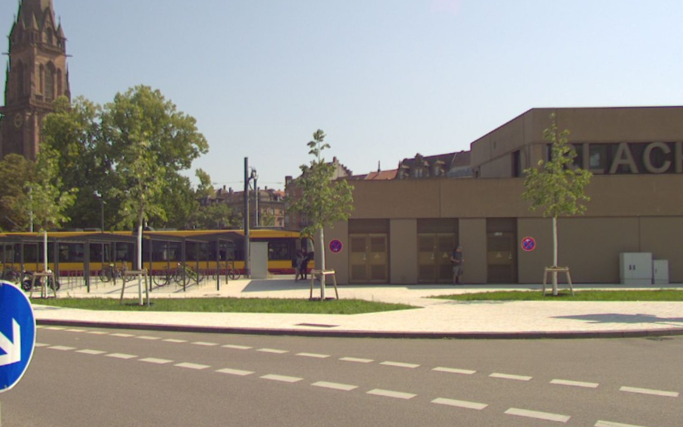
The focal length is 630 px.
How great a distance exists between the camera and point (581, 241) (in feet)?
95.5

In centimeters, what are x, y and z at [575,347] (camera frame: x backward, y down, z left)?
(-1063, 209, -366)

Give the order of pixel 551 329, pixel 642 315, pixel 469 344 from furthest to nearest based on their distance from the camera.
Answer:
pixel 642 315 > pixel 551 329 > pixel 469 344

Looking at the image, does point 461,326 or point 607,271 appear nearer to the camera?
point 461,326

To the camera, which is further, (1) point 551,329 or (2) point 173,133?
(2) point 173,133

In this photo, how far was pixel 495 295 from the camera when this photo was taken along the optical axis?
24010 mm

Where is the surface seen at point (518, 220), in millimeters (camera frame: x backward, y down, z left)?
(-28987, 329, -7586)

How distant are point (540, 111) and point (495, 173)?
5.22 meters

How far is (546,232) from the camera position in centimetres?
2900

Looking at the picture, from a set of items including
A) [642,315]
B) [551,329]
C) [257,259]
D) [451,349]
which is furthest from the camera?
[257,259]

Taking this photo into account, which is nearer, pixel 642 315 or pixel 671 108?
pixel 642 315

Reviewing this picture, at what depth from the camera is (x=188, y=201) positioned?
72776 mm

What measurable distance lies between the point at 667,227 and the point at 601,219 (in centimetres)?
276

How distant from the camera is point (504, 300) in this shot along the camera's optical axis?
20.9m

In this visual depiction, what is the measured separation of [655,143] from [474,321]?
19624 millimetres

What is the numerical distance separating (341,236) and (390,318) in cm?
1298

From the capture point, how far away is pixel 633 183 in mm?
29530

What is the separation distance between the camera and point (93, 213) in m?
67.8

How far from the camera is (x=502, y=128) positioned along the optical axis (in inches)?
1295

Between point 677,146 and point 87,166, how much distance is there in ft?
196

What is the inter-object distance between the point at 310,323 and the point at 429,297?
34.8 ft

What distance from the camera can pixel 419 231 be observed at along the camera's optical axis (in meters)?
28.9

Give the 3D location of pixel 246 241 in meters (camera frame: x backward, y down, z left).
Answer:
(-37.10, 1.64, 5.62)
